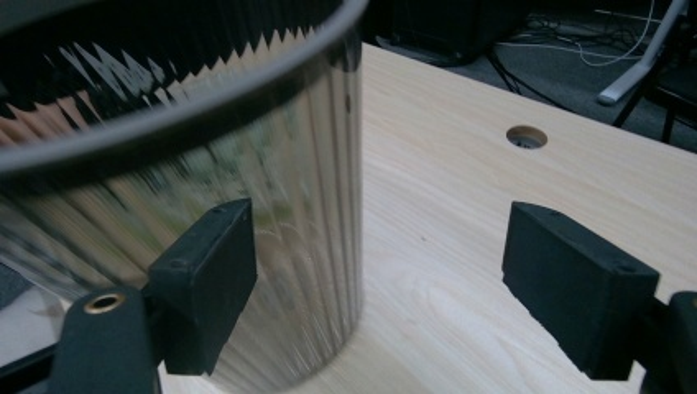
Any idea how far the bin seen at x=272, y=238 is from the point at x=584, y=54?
My estimate is 88 inches.

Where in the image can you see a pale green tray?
This image doesn't seem to have a pale green tray in it.

